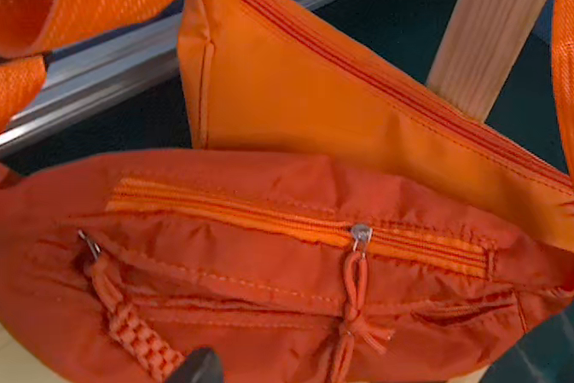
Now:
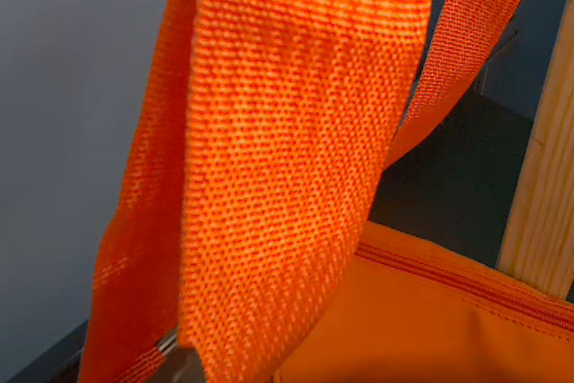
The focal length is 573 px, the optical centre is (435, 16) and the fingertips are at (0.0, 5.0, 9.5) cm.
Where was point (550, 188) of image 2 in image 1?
[483, 11]
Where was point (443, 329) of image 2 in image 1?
[366, 126]
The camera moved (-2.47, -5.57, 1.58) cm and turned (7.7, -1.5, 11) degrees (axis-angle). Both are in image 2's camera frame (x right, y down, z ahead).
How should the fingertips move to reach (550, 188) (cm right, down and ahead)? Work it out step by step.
Match in image 1: (483, 11)
Lens distortion: small, but non-square pixels can throw off triangulation
Estimated depth: about 33.1 cm
Right of the camera: about 6.7 cm
Down from the camera: about 9.3 cm
From the fingertips = (right, down, depth) - fingertips = (6.7, 9.3, 33.1) - (0.0, 5.0, 9.5) = (6.7, 4.3, 23.6) cm
Would the fingertips close on that exact spot? no
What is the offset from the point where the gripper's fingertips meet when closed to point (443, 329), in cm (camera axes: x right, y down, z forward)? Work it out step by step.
Match in image 1: (366, 126)
Lens distortion: small, but non-square pixels can throw off triangulation
Estimated depth: about 33.3 cm
Right of the camera: about 0.5 cm
Down from the camera: about 17.0 cm
From the fingertips = (right, down, depth) - fingertips = (0.5, 17.0, 33.3) - (0.0, 5.0, 9.5) = (0.5, 12.0, 23.8) cm
Would the fingertips close on that exact spot? no
